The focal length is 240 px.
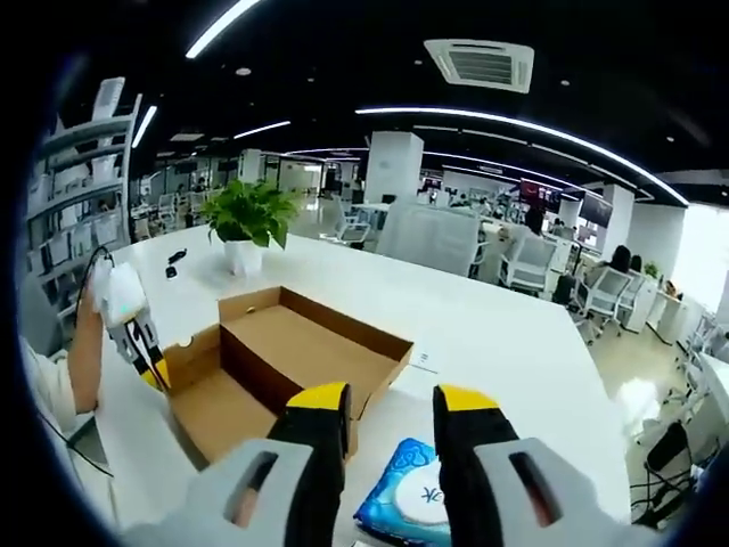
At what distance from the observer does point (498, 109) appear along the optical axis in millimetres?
2477

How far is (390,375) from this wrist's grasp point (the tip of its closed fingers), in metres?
0.19

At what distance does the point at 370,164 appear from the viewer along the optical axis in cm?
503.3

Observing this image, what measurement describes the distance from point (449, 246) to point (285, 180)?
530.1cm

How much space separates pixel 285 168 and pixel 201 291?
545.9 cm

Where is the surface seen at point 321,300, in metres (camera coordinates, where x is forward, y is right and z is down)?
(0.651, -0.170, 0.062)

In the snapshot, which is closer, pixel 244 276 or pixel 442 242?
pixel 244 276

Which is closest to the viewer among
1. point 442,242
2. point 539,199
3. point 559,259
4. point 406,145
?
point 442,242

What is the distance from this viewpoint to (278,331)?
1.194ft

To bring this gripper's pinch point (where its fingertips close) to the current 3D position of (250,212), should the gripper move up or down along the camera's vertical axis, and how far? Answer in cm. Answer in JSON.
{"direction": "up", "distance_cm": 25.8}

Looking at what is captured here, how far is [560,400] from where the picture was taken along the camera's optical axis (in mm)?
349

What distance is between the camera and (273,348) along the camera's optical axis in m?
0.32

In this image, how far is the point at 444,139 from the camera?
4.68 meters

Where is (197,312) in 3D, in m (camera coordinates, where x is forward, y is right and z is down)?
(0.484, -0.484, 0.090)

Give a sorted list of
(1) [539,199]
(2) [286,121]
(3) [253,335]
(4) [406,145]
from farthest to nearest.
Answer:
(4) [406,145] > (2) [286,121] > (1) [539,199] > (3) [253,335]

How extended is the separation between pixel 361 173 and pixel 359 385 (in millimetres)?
5403

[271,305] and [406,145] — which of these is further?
[406,145]

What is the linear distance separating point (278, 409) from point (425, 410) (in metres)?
0.23

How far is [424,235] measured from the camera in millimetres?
1079

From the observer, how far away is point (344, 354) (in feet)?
1.15

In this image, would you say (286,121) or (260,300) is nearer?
(260,300)

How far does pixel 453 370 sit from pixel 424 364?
63 millimetres

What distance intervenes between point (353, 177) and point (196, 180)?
12.965 ft

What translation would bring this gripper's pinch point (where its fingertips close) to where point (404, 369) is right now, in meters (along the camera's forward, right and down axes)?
(0.311, 0.031, 0.121)

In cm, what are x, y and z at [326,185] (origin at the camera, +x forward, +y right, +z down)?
(508.7, -129.6, -212.0)

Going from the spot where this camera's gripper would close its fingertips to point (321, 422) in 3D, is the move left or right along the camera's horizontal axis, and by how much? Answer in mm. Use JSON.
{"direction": "left", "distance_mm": 33}

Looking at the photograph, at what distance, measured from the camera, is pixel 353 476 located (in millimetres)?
226
